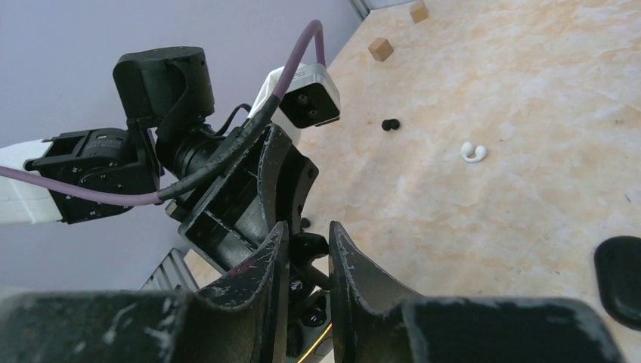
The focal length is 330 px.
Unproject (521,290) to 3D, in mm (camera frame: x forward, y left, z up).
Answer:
(279, -174, -92)

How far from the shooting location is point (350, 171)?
502 millimetres

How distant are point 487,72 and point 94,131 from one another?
0.470 m

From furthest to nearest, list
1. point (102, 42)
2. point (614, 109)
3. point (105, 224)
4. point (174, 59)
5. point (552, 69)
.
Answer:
point (105, 224)
point (102, 42)
point (552, 69)
point (614, 109)
point (174, 59)

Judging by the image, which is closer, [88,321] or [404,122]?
[88,321]

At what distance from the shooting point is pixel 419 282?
339mm

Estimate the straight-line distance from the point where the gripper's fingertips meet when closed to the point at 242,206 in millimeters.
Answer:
87

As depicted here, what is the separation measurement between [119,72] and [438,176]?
0.340 metres

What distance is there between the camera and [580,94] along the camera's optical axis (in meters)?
0.345

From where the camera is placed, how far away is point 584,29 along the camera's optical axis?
387mm

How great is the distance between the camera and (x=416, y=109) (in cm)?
49.0

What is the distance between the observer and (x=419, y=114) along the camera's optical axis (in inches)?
18.82

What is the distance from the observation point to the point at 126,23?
0.560 metres

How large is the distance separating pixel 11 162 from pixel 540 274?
0.437 metres

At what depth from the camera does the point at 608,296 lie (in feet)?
0.751

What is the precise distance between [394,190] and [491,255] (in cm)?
14.9

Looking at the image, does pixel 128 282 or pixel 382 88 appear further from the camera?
pixel 128 282

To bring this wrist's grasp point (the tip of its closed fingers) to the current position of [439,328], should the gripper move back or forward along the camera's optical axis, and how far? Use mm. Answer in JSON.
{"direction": "back", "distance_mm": 117}

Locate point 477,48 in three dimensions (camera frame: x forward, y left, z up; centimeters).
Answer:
(48.3, -23.3, 20.2)

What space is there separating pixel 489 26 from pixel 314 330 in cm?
51.7

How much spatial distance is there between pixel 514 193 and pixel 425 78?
258 mm

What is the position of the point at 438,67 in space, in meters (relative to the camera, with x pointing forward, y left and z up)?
(0.511, -0.185, 0.182)

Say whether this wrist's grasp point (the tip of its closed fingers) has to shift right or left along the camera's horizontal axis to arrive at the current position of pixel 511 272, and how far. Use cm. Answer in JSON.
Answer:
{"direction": "right", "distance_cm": 17.5}

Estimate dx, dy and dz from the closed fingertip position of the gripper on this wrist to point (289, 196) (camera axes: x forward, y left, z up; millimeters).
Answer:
(99, 20, 11)

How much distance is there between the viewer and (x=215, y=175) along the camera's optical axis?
0.223 metres

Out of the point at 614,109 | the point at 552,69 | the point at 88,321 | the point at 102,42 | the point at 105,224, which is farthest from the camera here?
the point at 105,224

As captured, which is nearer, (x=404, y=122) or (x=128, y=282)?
(x=404, y=122)
